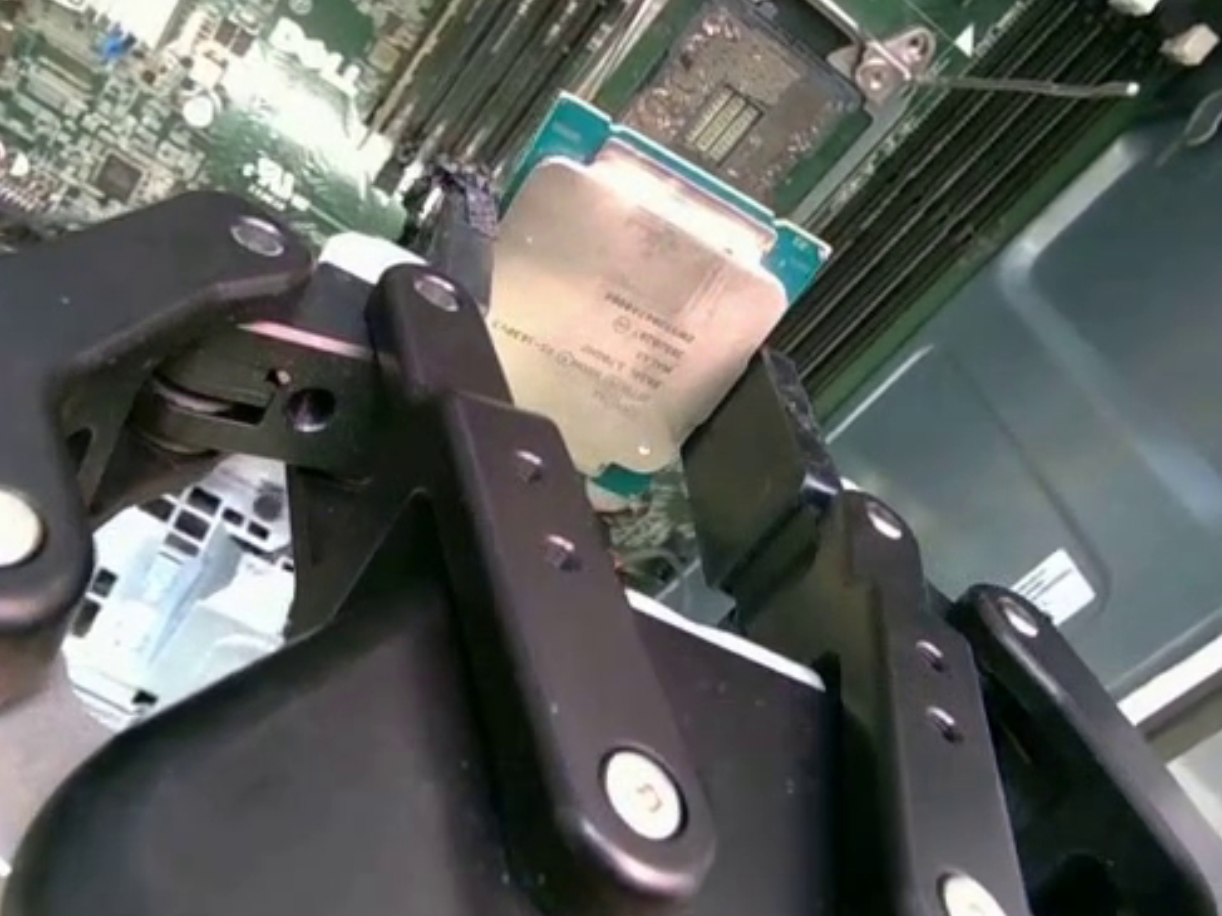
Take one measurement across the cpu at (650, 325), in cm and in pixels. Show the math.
Actual span: about 4.4 cm
Endpoints: (497, 226), (735, 380)
Span in pixels = sqrt((735 - 497)^2 + (380 - 226)^2) = 283 px
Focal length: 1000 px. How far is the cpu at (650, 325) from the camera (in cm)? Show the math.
Distance from the camera = focal length * actual span / span in pixels = 1000 * 4.4 / 283 = 15.5 cm
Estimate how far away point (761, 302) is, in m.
0.147
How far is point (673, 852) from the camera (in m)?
0.061
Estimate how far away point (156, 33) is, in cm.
26.0
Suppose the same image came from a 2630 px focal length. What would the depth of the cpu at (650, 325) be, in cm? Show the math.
Distance from the camera = focal length * actual span / span in pixels = 2630 * 4.4 / 283 = 40.9 cm
